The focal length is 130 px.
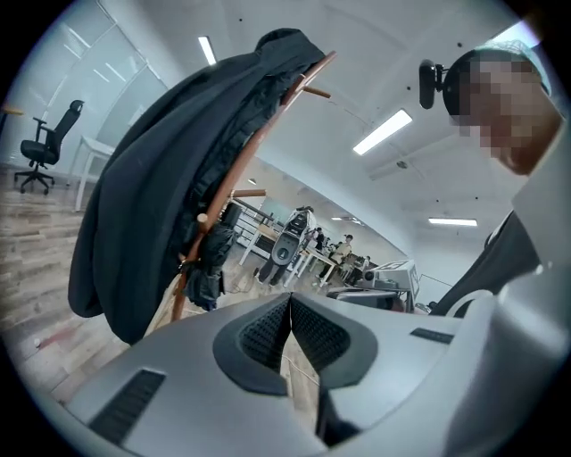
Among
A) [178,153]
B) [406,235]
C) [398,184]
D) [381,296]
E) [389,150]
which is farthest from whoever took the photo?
[406,235]

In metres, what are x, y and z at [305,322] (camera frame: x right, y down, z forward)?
(0.013, 0.067, 0.083)

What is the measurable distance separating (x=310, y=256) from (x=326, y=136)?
3076 millimetres

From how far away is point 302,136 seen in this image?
9.998 feet

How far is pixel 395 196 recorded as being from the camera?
3.413m

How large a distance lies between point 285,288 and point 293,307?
251.3 centimetres

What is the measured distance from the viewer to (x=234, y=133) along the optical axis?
251 millimetres

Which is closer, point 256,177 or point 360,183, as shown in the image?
point 360,183

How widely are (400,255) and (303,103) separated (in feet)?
18.073

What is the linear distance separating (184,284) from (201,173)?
29.3cm

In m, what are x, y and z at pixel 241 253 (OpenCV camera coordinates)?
(-0.981, 0.564, 2.755)

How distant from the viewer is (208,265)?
283 mm

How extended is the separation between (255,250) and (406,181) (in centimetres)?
421.6

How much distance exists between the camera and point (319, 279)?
3666mm

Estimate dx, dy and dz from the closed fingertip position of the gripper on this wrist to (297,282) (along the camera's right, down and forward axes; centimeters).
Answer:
(22.6, 122.7, 288.6)

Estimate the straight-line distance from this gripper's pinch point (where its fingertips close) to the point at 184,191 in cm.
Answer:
26.8

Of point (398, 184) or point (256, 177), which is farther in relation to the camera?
point (256, 177)

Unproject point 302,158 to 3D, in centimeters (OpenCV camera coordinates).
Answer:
(40.6, -182.3, 331.5)

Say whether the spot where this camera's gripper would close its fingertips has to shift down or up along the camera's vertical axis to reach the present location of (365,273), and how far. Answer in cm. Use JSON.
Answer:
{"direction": "down", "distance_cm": 3.1}

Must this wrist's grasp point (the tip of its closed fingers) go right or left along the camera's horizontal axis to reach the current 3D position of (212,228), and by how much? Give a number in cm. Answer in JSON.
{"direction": "left", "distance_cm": 18.5}

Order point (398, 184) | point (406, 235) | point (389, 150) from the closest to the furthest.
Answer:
1. point (389, 150)
2. point (398, 184)
3. point (406, 235)

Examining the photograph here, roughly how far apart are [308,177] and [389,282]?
3528mm

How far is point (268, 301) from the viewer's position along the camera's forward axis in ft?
0.291

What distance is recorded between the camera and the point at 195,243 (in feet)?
0.965

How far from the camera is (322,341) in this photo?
0.068 metres

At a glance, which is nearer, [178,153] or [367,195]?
[178,153]

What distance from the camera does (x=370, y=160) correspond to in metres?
2.943
